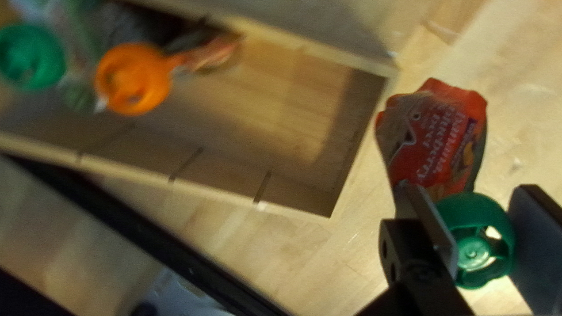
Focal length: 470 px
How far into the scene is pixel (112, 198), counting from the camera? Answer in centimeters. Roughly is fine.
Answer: Around 43 cm
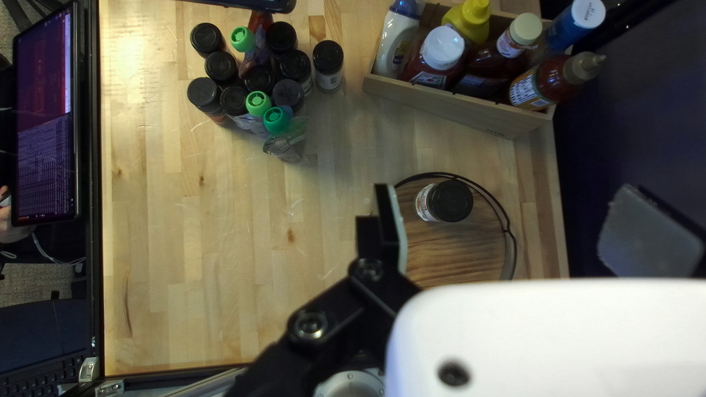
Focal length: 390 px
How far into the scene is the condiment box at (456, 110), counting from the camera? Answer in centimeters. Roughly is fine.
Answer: Around 61 cm
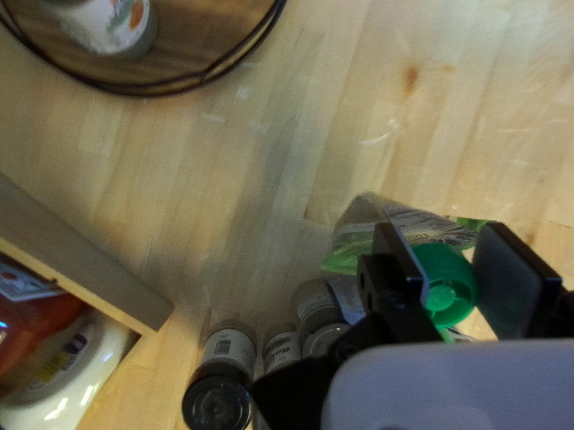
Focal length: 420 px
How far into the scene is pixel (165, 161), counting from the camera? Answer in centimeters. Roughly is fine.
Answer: Around 34 cm
